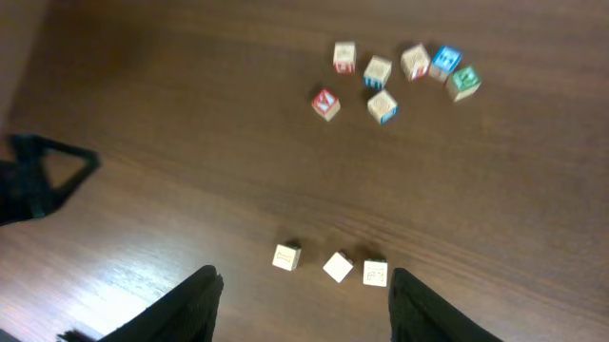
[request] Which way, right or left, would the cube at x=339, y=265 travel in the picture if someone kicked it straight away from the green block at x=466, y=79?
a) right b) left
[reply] b
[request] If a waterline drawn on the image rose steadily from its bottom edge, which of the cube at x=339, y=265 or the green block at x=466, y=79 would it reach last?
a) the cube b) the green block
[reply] b
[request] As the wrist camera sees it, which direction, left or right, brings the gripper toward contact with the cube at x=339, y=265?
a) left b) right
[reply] b
